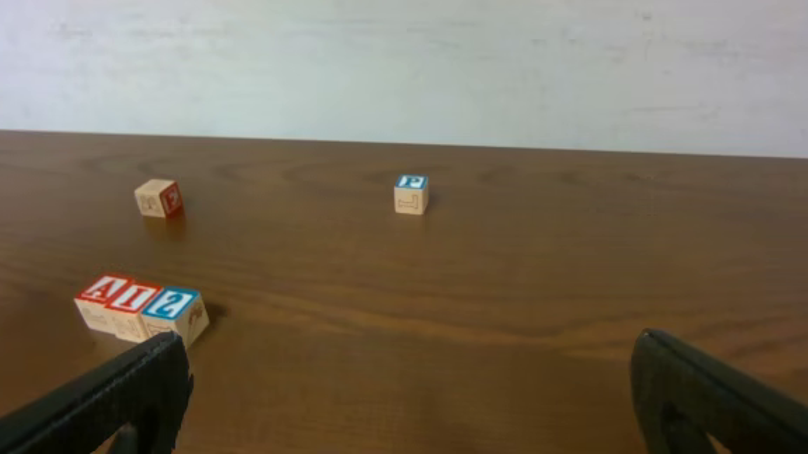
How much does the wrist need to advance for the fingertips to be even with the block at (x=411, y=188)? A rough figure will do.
0.35 m
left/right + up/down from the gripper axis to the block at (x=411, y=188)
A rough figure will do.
right 0.01 m / down 0.11 m
